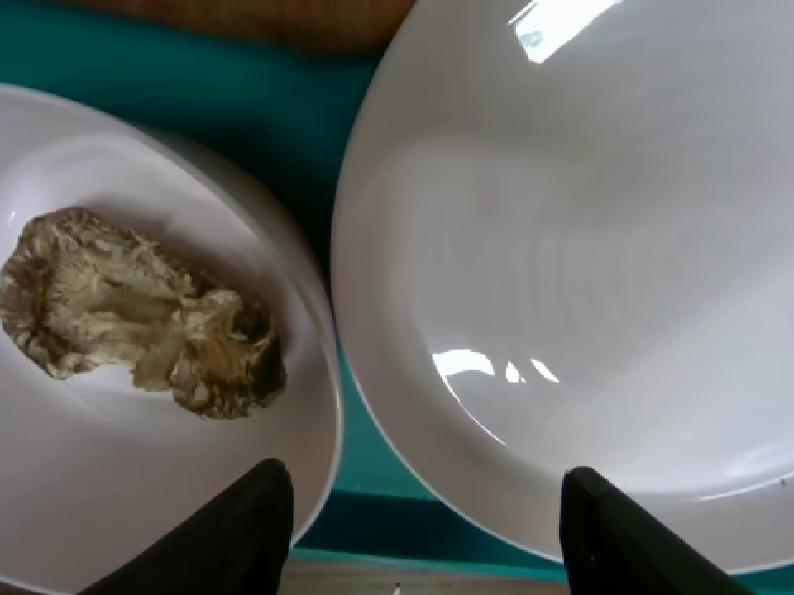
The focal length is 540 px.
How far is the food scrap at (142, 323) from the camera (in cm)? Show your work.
Actual size ≈ 7.1 cm
Edges: (4, 267), (283, 380)
Apparent size = √((283 − 4)² + (380 − 267)²) = 301 px
Depth = focal length × actual size ÷ apparent size = 540 × 7.1 ÷ 301 = 12.7 cm
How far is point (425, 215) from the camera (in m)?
0.135
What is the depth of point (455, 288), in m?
0.146
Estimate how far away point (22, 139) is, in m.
0.127
